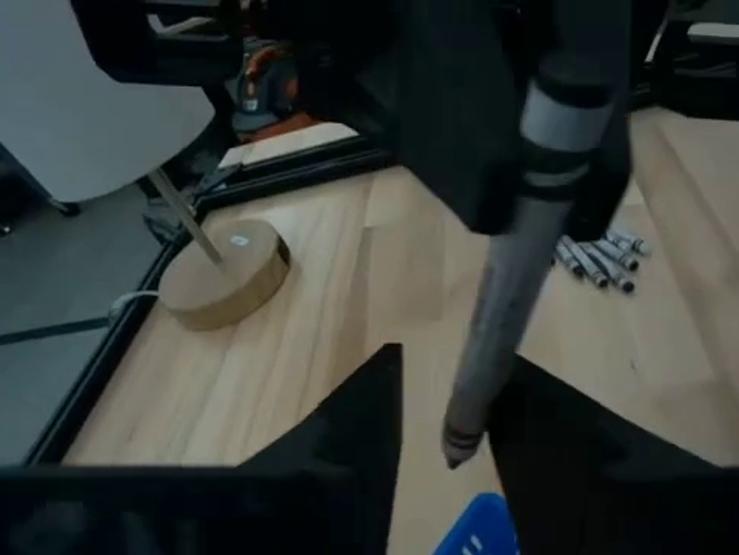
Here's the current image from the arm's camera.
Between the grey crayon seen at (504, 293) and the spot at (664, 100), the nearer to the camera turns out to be the grey crayon seen at (504, 293).
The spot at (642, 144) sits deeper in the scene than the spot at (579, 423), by 42.1 cm.
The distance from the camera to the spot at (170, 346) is 52.0 cm.
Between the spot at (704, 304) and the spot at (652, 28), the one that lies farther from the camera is the spot at (704, 304).
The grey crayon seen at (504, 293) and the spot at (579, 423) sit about 2.1 cm from each other.
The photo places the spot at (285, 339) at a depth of 46.3 cm.
